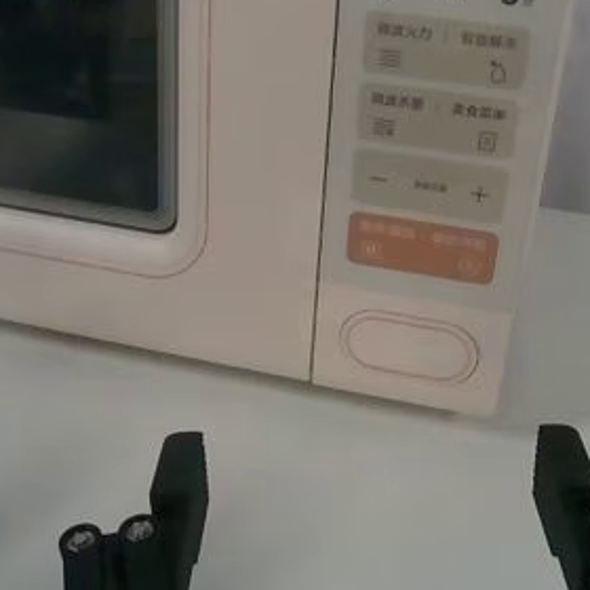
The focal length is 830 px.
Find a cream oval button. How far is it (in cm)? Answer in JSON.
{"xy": [390, 342], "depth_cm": 34.2}
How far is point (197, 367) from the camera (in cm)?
38.7
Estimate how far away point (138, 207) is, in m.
0.351
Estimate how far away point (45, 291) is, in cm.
37.5
